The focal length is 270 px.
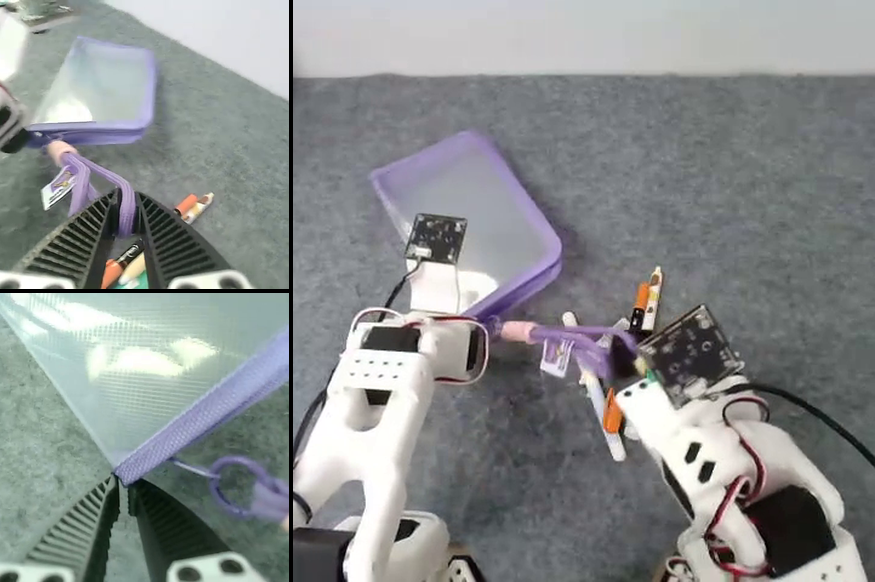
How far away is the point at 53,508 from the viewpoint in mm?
152

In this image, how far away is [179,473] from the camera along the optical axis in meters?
0.15

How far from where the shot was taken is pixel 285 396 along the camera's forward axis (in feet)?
0.50

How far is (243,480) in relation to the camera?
0.15m

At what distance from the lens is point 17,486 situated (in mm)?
152

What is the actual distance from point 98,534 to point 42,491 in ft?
0.26

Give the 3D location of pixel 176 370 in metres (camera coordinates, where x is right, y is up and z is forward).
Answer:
(0.018, 0.037, 0.151)

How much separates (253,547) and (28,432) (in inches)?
5.55

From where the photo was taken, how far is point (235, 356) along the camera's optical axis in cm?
15.1

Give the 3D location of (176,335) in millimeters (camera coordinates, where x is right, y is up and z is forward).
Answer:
(18, 56, 151)

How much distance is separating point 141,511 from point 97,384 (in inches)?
3.05

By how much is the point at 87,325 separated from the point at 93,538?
0.12 meters

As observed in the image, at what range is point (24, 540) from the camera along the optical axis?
0.15 m

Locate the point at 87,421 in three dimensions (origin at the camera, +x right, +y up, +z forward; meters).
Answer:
(-0.032, 0.009, 0.152)

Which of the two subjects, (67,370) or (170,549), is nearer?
(170,549)

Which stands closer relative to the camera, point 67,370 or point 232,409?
point 232,409

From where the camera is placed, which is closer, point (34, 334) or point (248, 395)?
point (248, 395)

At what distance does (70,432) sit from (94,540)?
0.08m

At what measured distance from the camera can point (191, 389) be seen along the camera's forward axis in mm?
151

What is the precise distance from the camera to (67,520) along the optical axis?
91mm

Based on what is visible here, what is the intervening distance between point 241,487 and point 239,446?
23mm
